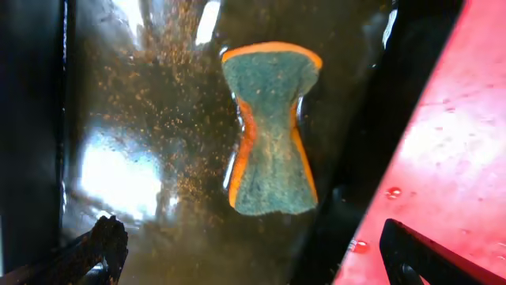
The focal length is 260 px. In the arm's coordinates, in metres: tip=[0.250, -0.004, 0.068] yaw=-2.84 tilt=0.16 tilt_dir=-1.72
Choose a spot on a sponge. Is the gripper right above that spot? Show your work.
Sponge: at (271, 130)
Spot straight below the gripper: (245, 173)
Error right in the picture ~ 0.014 m
Error up in the picture ~ 0.026 m
Picture right, in the arm's axes = (cos(yaw), sin(yaw)) = (cos(-2.84), sin(-2.84)) = (-0.955, -0.297)
Picture up, in the arm's axes = (-sin(yaw), cos(yaw)) = (0.297, -0.955)
Move = error right * picture right + error up * picture up = 0.014 * (-0.955, -0.297) + 0.026 * (0.297, -0.955) = (-0.006, -0.029) m
Goal = tip + move = (0.250, -0.004) + (-0.006, -0.029) = (0.244, -0.033) m
Length of the move = sqrt((-0.006)**2 + (-0.029)**2) = 0.030 m
Lined up (within 0.02 m)? 0.030 >= 0.02, so no
